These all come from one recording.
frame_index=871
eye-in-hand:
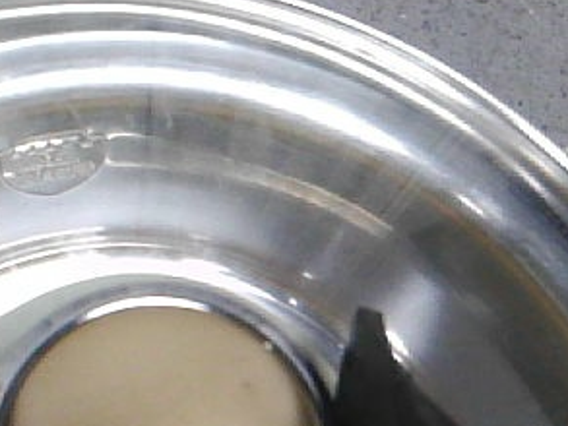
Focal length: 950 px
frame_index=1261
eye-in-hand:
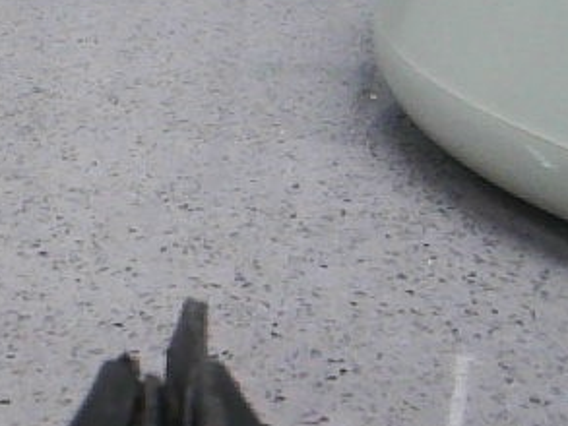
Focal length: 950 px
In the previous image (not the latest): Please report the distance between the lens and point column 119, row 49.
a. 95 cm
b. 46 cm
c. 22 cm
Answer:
c
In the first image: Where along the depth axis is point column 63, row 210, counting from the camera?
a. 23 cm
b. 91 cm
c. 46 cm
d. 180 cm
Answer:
a
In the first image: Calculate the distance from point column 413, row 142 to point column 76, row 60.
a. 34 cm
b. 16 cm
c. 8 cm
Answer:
c
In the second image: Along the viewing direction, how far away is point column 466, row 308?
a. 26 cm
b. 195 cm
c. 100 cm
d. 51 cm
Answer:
a
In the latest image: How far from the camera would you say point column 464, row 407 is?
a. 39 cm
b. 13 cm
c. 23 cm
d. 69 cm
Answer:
c
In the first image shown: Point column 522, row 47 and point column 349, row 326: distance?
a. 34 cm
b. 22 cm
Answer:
b
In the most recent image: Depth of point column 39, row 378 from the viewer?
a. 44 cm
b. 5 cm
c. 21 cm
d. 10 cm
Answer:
c
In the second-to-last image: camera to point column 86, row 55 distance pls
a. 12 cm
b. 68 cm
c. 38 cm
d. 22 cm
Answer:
d
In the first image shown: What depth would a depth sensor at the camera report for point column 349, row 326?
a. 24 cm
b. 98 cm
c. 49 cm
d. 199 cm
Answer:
a
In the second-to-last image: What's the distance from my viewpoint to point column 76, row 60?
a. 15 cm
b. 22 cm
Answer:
b
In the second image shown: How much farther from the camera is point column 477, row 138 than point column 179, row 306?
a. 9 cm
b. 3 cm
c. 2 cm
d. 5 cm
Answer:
d
